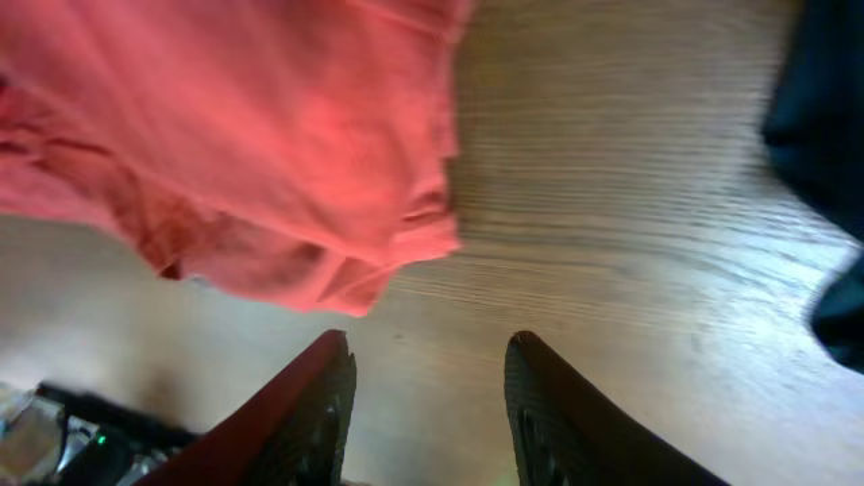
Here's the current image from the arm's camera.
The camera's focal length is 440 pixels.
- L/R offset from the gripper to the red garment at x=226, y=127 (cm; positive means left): 7
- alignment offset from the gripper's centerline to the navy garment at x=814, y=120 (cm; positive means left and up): [-11, 5]
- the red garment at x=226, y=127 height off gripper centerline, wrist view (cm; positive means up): 5
